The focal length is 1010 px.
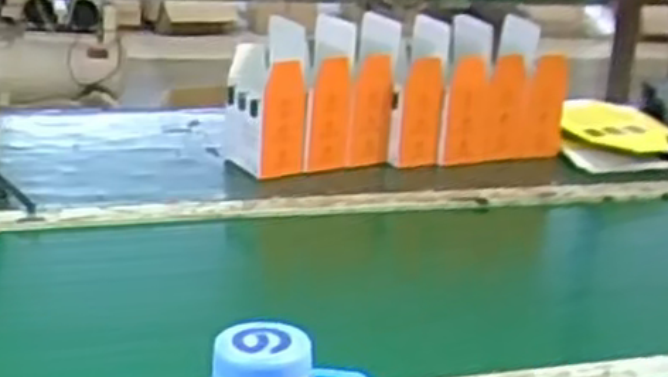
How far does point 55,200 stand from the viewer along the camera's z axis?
119.2 centimetres

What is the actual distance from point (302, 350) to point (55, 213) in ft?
2.770

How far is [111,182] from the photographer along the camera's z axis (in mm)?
1253

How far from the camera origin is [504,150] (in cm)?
138.8

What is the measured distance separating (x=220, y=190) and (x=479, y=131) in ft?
1.231

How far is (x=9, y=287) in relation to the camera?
138.0 centimetres

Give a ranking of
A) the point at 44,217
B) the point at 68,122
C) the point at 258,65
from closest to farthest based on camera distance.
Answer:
the point at 44,217, the point at 258,65, the point at 68,122

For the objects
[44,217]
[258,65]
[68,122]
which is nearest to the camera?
[44,217]

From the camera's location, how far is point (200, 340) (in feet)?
4.590

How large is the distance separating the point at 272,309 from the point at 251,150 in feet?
0.759

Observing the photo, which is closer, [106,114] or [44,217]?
[44,217]

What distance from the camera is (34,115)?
1457 millimetres

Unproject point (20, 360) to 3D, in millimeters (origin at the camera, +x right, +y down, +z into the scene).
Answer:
(-429, 235, 1394)

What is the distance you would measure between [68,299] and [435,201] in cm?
52.8

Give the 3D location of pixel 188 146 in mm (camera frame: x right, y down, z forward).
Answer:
(-198, -57, 1384)

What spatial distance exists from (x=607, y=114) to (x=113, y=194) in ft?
2.716

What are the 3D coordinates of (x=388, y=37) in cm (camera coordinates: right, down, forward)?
(7.1, -19.6, 131.4)

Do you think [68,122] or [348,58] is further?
[68,122]

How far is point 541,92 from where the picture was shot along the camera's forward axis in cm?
135.9

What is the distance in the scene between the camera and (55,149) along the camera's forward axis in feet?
4.462

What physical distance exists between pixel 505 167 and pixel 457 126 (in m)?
0.157

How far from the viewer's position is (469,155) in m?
1.389
